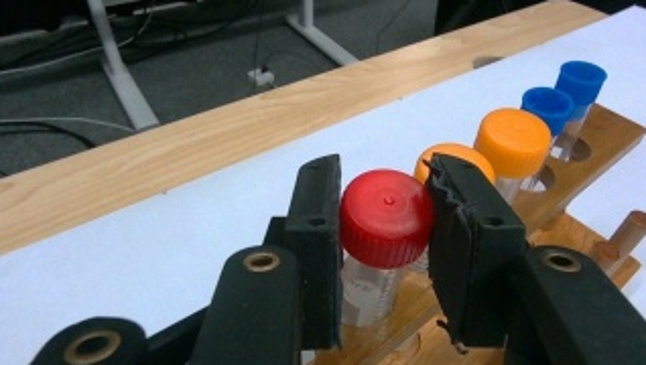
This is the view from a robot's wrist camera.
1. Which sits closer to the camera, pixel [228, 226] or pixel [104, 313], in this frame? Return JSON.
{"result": "pixel [104, 313]"}
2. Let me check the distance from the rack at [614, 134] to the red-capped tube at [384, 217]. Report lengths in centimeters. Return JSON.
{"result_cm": 16.5}
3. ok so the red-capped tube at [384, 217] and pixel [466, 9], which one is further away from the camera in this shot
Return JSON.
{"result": "pixel [466, 9]"}
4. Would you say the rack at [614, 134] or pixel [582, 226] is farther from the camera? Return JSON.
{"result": "pixel [582, 226]"}
